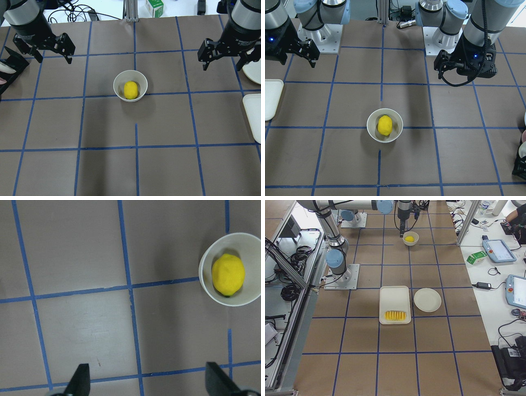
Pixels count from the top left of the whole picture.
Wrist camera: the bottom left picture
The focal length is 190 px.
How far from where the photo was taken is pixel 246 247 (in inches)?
16.53

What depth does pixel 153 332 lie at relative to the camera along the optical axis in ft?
1.591

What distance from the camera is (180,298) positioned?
471 millimetres

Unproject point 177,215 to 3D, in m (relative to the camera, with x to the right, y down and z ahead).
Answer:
(0.107, -0.194, 0.437)

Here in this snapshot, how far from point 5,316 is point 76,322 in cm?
17.9

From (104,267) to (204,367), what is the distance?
368mm

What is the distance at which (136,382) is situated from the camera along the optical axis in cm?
50.8

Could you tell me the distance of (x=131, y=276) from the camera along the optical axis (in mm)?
460

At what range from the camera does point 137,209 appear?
43.5 centimetres

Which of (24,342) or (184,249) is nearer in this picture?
(184,249)

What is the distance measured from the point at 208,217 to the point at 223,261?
11.4cm

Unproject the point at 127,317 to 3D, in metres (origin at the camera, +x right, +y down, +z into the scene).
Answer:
(-0.011, 0.048, 0.477)

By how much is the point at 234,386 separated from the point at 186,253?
0.384 metres

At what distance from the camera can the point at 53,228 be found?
439 millimetres

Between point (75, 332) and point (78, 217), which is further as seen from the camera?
point (75, 332)

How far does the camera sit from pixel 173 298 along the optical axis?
470 millimetres
